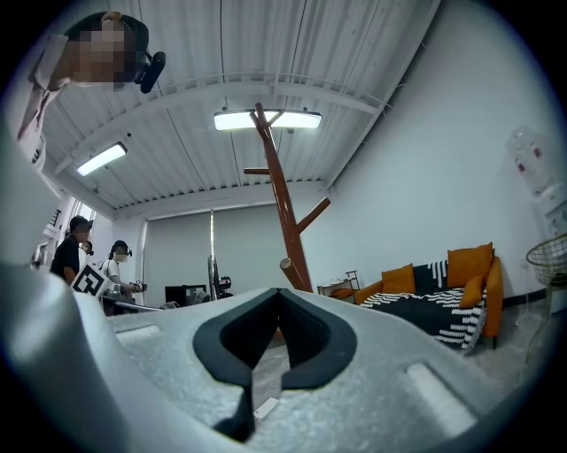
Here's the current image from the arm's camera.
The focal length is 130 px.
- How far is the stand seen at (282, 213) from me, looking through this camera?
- Around 272 mm
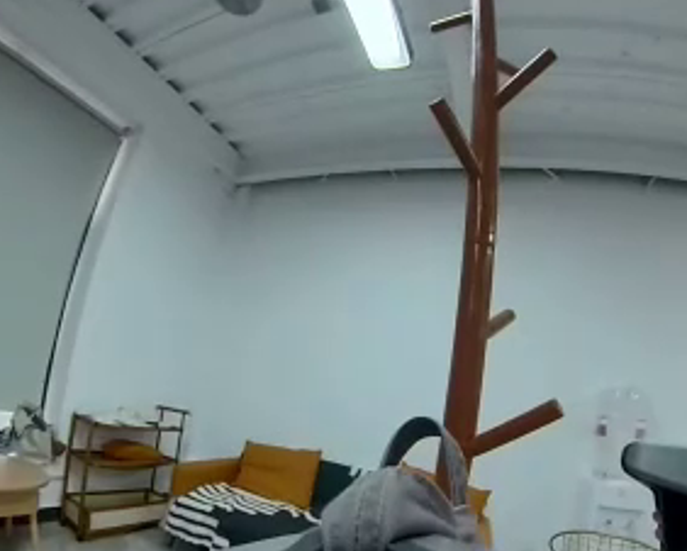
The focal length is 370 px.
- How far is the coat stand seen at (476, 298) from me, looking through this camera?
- Around 355 mm
